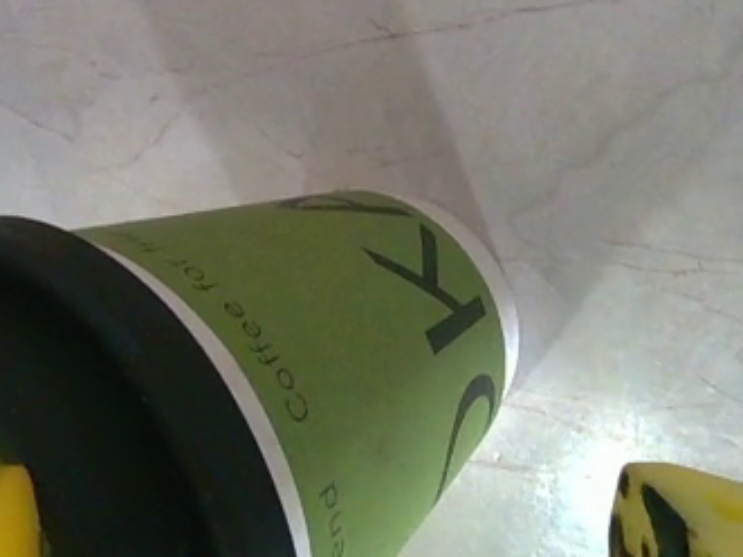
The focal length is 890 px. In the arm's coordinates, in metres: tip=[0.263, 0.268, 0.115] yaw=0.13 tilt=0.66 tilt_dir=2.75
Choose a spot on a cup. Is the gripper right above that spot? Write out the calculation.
Cup: pixel (344, 355)
Going straight down, the gripper lands at: (609, 285)
Error right in the picture ≈ -0.016 m
Error up in the picture ≈ 0.005 m (as if seen from straight overhead; perspective puts the point's pixel below the landing spot)
Picture right, in the arm's axes = (cos(yaw), sin(yaw)) = (cos(0.13), sin(0.13)) = (0.992, 0.130)
Picture up, in the arm's axes = (-sin(yaw), cos(yaw)) = (-0.130, 0.992)
Move = error right × picture right + error up × picture up = -0.016 × (0.992, 0.130) + 0.005 × (-0.130, 0.992) = (-0.017, 0.003) m
Goal = tip + move = (0.263, 0.268) + (-0.017, 0.003) = (0.246, 0.271) m
Distance to move = √((-0.017)² + 0.003²) = 0.017 m
Lined up (within 0.02 m)? 0.017 < 0.02, so yes
